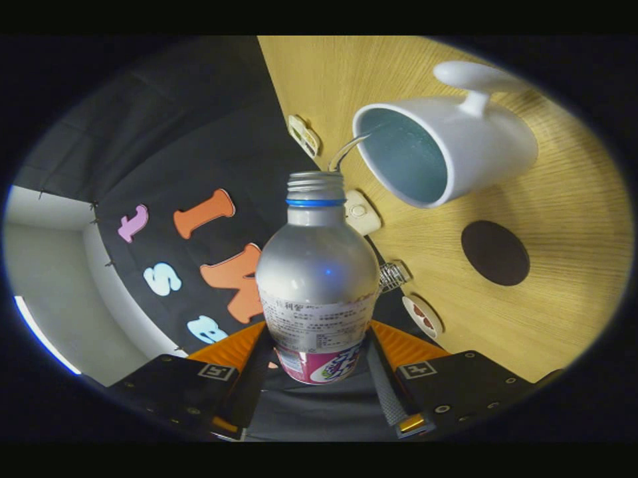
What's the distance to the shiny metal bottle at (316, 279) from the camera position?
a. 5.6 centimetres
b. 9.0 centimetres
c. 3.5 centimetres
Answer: b. 9.0 centimetres
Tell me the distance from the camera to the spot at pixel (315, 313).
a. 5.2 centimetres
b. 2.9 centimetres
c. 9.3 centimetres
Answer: c. 9.3 centimetres
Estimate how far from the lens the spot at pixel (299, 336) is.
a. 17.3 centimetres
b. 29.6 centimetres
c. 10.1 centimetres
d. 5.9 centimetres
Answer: c. 10.1 centimetres
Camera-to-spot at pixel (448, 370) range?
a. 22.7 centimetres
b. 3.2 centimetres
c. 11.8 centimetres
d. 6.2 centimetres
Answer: d. 6.2 centimetres
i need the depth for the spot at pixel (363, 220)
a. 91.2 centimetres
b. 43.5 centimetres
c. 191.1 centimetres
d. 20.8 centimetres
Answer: b. 43.5 centimetres
